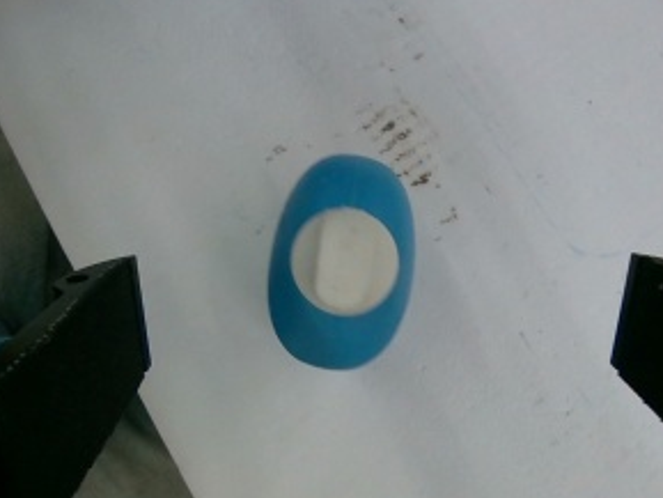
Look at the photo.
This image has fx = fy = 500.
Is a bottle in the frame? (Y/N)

Y

